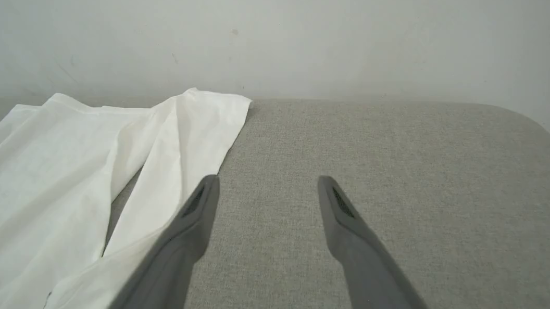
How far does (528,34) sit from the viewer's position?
38.4 cm

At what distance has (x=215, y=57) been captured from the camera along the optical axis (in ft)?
1.550

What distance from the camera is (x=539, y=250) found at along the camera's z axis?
20.7 centimetres

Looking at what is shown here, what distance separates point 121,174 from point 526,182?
424 millimetres

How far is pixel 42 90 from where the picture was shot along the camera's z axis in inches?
22.66

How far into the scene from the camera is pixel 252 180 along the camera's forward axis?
265mm

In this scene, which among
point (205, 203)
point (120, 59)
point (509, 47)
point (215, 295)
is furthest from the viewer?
point (120, 59)

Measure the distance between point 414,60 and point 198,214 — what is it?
18.35 inches

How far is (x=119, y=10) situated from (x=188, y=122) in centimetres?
25.9

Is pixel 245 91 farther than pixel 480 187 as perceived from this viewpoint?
Yes

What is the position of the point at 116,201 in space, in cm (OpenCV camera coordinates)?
(-16.4, 4.8, 25.8)

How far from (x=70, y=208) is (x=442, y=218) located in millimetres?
360

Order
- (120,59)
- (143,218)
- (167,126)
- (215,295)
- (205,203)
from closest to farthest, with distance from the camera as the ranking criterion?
1. (205,203)
2. (215,295)
3. (143,218)
4. (167,126)
5. (120,59)

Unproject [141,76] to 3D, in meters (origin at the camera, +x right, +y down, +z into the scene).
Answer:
(-0.268, -0.158, 0.520)

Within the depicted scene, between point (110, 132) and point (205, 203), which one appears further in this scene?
point (110, 132)

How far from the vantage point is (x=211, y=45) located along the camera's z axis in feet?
1.501

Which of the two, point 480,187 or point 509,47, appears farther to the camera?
point 509,47

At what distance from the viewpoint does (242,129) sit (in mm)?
328

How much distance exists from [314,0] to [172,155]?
0.305 metres

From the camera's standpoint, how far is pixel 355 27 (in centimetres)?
41.1

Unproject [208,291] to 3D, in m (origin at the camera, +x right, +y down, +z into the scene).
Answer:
(-0.052, 0.107, 0.194)

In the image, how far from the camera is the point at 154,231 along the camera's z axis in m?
0.225

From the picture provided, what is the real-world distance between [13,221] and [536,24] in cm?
71.3
